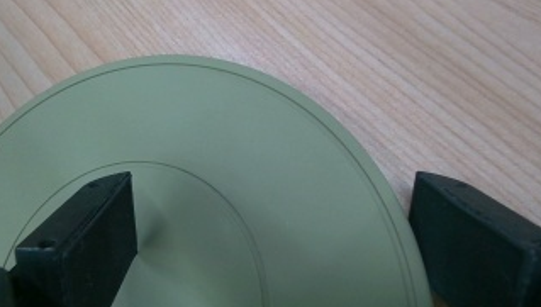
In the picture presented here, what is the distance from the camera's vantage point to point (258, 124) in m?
0.11

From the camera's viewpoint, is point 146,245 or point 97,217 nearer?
point 97,217

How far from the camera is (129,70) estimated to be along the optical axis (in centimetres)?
12.3

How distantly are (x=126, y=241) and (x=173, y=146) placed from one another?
0.120 feet

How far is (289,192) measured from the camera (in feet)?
0.33

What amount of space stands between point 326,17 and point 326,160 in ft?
0.19

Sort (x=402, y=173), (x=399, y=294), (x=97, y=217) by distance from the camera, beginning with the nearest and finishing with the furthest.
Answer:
(x=97, y=217)
(x=399, y=294)
(x=402, y=173)

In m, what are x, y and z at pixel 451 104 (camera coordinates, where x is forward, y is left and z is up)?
(0.117, -0.055, 0.015)

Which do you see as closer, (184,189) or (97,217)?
(97,217)

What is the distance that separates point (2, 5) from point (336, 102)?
161 millimetres

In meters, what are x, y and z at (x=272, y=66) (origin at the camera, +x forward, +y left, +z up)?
(0.131, 0.000, 0.030)

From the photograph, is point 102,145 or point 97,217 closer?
point 97,217

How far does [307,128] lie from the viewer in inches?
4.20

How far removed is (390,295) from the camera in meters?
0.09

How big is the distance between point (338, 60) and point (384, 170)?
0.133 feet

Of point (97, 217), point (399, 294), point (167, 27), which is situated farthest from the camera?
point (167, 27)

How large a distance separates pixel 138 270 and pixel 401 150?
0.278 feet

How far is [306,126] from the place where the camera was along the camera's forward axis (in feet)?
0.35

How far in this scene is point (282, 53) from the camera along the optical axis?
0.432 feet

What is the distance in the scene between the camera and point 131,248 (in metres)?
0.09

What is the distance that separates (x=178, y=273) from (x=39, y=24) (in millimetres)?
132

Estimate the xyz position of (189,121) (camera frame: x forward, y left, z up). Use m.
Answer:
(0.113, 0.025, 0.010)

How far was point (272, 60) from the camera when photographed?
132mm
